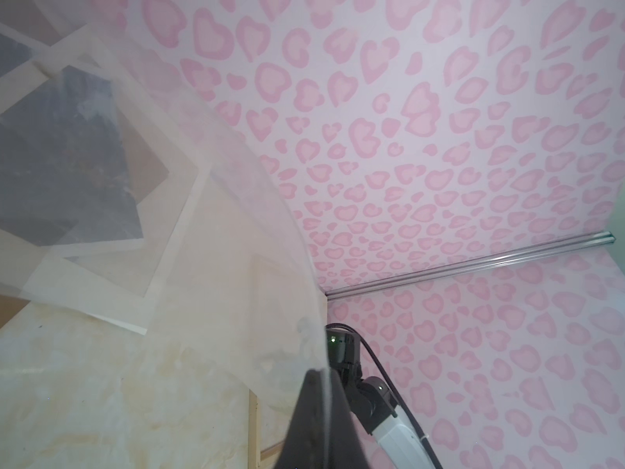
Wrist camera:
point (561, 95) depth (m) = 0.526
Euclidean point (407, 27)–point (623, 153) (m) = 0.623
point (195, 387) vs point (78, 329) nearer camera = point (78, 329)
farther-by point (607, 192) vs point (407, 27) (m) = 0.241
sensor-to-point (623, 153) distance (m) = 0.611
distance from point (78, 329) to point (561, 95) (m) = 0.925
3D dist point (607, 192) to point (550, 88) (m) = 0.404
